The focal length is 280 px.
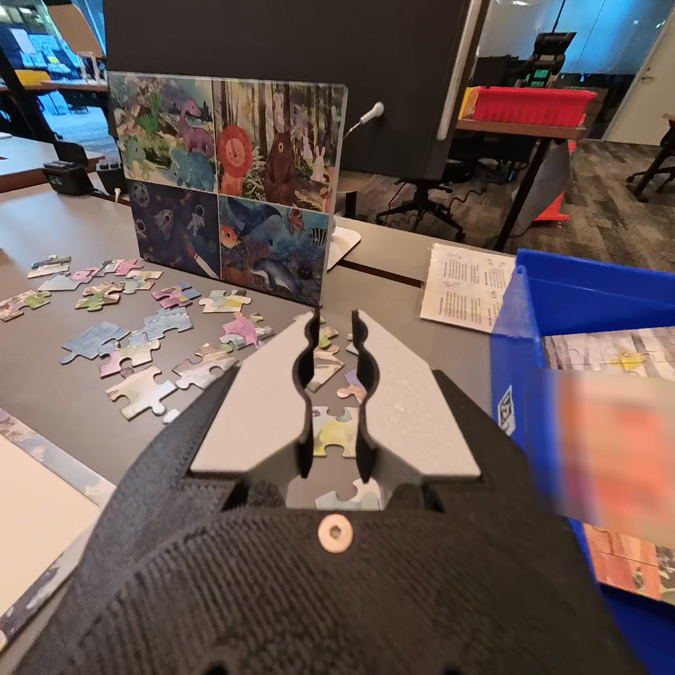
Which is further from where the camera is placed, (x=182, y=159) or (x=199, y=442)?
(x=182, y=159)

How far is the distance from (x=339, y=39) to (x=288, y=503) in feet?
1.374

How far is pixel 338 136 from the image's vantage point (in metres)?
0.277

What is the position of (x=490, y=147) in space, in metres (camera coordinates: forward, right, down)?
(1.353, 0.730, -0.908)

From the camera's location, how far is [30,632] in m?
0.151

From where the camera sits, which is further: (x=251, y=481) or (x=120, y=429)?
(x=120, y=429)

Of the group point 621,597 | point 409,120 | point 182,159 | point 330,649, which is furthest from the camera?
point 182,159

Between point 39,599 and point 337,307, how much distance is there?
0.325 meters

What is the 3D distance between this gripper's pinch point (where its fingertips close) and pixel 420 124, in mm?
247

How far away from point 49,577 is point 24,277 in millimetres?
412

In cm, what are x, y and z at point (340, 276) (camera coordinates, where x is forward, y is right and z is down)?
(41.8, 0.4, -9.0)

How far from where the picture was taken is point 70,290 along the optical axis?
1.228ft

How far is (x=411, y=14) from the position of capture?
0.835 feet

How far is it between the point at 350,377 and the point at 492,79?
8.559 feet

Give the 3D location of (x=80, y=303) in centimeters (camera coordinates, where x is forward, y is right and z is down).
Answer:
(35.3, -32.0, -4.2)

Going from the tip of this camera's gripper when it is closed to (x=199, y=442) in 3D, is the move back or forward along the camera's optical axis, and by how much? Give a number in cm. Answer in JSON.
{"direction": "back", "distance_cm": 8.3}

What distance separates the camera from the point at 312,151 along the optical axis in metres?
0.290

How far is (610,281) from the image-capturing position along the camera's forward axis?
0.259 m

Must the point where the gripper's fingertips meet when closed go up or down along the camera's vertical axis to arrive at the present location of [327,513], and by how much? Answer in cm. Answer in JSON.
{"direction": "down", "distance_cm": 4.7}

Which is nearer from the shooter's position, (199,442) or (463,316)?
(199,442)

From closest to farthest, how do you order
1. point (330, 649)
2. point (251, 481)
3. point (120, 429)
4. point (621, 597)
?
1. point (330, 649)
2. point (251, 481)
3. point (621, 597)
4. point (120, 429)

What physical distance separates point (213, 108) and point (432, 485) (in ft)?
1.330

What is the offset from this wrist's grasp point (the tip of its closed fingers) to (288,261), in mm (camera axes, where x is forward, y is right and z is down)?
(197, -60, -80)

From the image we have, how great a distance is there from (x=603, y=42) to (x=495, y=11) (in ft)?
5.906

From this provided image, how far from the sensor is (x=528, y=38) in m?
4.404

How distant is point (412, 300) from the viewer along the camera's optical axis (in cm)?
38.0

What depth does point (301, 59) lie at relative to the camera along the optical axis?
0.965 feet
